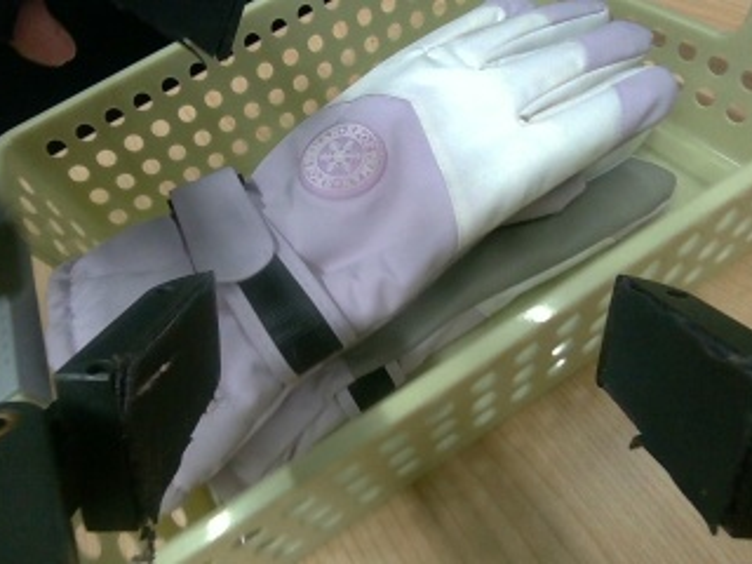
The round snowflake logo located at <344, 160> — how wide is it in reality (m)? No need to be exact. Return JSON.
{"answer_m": 0.03}
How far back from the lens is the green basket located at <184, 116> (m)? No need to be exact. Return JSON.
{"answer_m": 0.26}
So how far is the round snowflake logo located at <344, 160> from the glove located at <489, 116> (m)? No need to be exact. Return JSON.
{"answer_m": 0.05}
